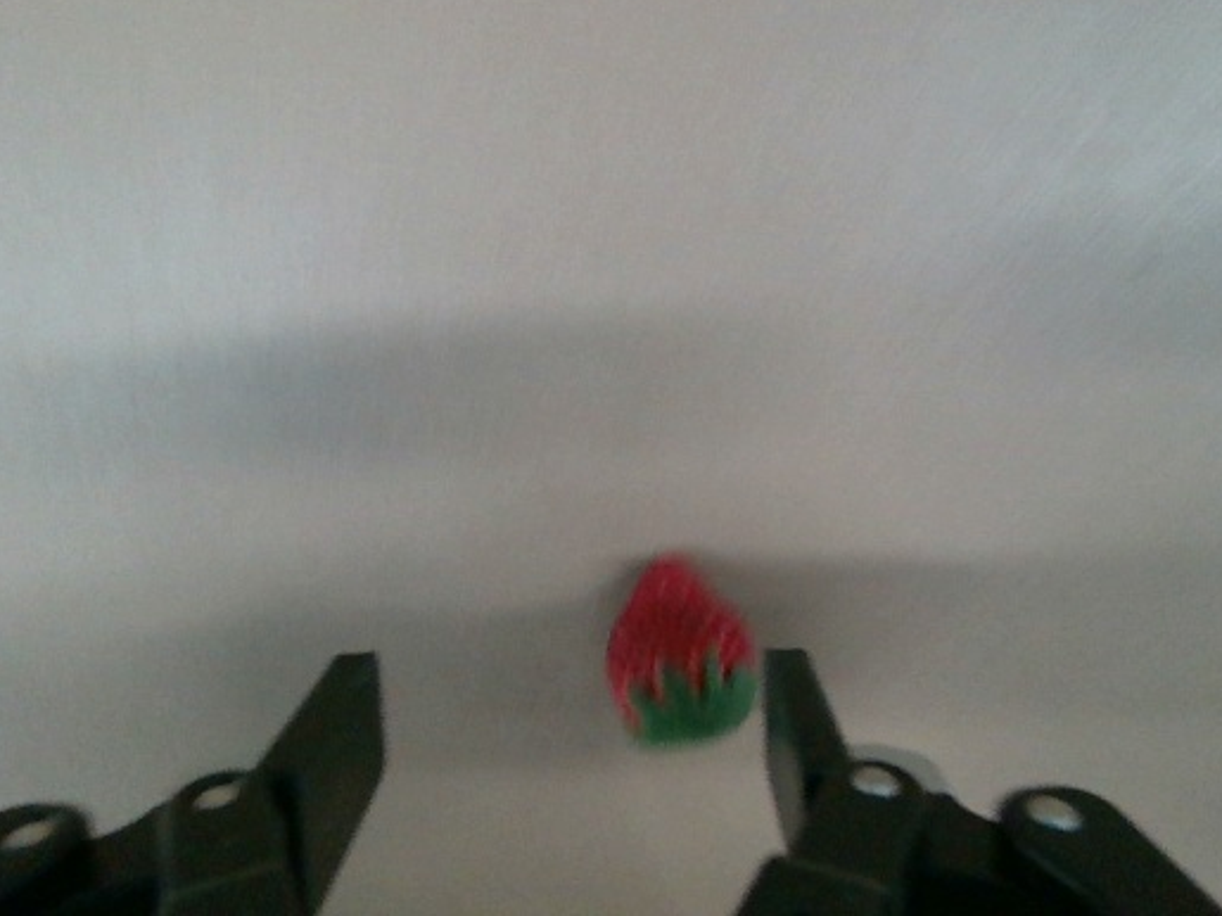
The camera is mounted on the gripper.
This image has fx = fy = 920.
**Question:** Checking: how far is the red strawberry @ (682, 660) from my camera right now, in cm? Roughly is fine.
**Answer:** 18 centimetres or so.

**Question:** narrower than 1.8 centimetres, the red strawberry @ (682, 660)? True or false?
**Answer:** False.

